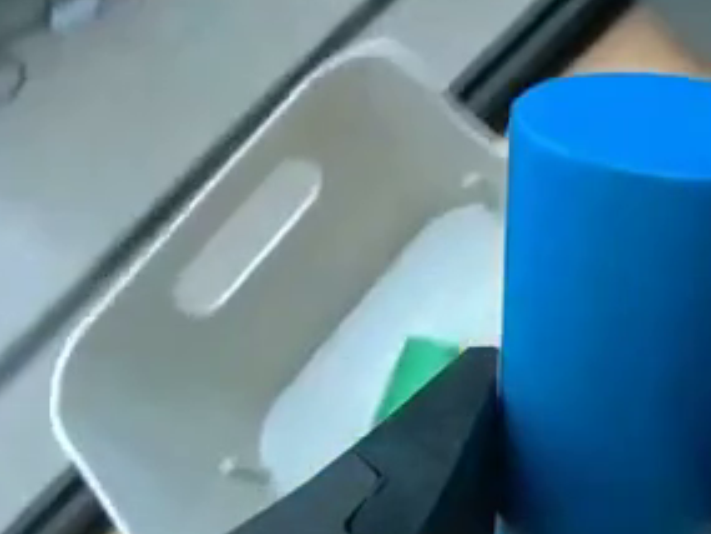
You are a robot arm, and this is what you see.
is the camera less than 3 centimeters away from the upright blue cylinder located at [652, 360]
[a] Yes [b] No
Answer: b
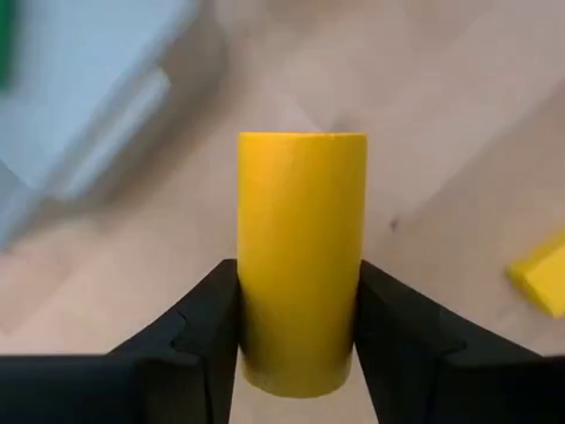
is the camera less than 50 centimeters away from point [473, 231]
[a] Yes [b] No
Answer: a
